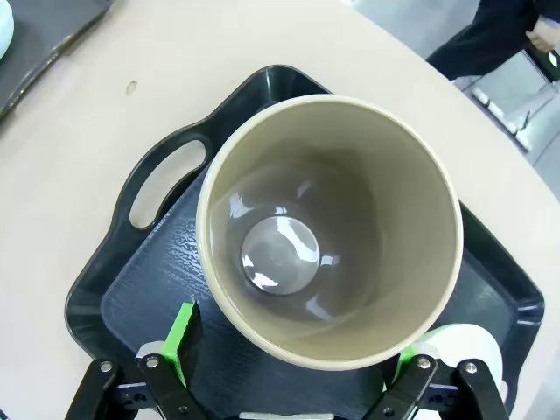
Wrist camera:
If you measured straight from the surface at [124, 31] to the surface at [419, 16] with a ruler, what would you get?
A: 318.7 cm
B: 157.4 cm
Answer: B
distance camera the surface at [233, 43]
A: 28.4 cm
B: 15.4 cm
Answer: A
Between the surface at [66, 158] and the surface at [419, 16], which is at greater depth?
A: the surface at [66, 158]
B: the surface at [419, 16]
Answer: B
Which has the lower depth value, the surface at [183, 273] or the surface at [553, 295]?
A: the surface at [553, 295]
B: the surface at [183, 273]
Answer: B
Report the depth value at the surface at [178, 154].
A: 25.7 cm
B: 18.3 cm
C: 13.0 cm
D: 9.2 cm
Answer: A
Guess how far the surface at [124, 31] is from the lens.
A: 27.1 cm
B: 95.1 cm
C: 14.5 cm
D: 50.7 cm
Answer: A
